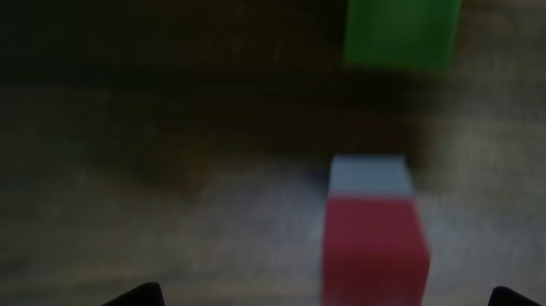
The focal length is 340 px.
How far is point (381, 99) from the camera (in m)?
0.112
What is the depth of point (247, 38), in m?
0.106
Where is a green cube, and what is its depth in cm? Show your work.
Position in the image: (401, 31)
Endpoints: (346, 26), (455, 34)
Apparent size = √((455 − 346)² + (34 − 26)²) = 109 px
Physical size ≈ 2.6 cm
Depth = focal length × physical size ÷ apparent size = 340 × 2.6 ÷ 109 = 8.1 cm
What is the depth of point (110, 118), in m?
0.121
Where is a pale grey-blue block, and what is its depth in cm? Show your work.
Position in the image: (370, 174)
Endpoints: (330, 173), (409, 177)
Apparent size = √((409 − 330)² + (177 − 173)²) = 79 px
Physical size ≈ 2.5 cm
Depth = focal length × physical size ÷ apparent size = 340 × 2.5 ÷ 79 = 10.8 cm
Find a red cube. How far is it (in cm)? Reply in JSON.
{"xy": [375, 255], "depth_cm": 7.6}
